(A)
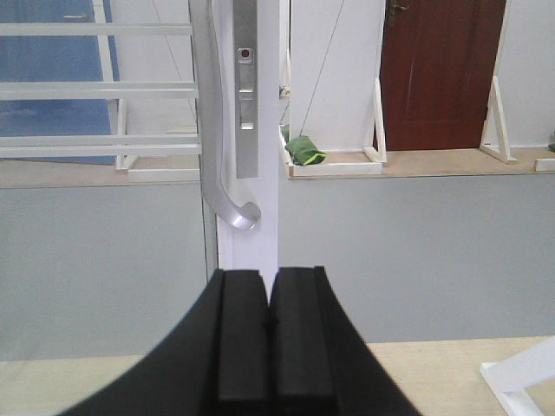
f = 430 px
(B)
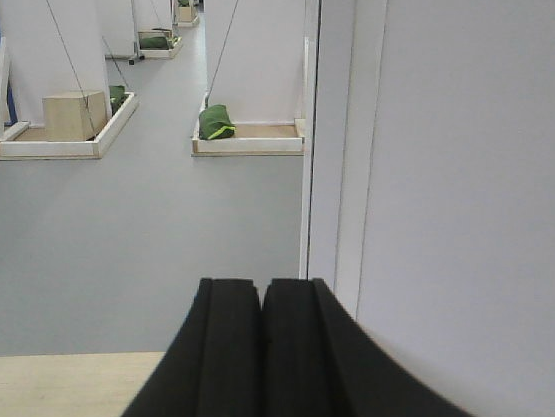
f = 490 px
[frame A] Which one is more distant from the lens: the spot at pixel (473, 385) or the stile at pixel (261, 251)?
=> spot at pixel (473, 385)
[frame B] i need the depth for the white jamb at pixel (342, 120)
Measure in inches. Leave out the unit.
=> 19.8
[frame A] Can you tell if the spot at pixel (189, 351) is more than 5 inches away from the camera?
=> No.
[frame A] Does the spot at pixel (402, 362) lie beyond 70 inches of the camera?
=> No.
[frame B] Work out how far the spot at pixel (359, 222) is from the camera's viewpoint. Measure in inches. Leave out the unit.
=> 21.7
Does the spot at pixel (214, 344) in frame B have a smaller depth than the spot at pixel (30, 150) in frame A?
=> Yes.
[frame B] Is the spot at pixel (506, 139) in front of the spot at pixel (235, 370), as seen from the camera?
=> No.
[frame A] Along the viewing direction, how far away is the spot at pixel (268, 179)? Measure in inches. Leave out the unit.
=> 21.0
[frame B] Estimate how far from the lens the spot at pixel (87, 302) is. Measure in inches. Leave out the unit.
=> 63.9
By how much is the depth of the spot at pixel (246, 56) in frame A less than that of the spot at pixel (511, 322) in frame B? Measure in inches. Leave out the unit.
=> 5.7
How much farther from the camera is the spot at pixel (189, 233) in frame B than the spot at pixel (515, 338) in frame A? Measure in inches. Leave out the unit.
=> 25.6
